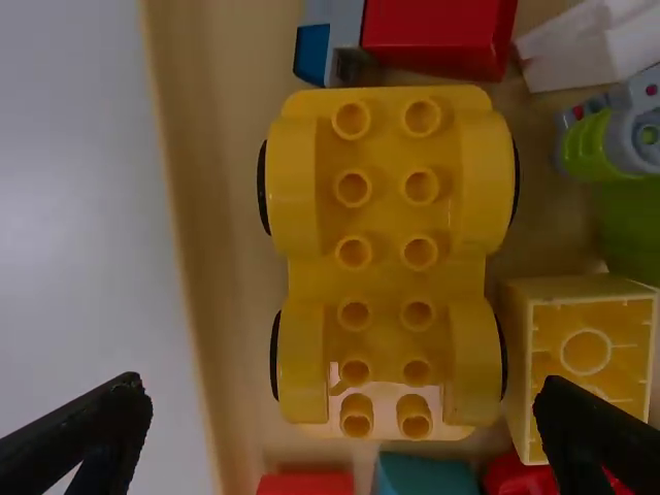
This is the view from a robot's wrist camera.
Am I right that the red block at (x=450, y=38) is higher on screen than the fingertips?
yes
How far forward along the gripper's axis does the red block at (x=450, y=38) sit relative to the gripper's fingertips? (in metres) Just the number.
0.028
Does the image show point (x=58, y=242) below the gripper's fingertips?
no
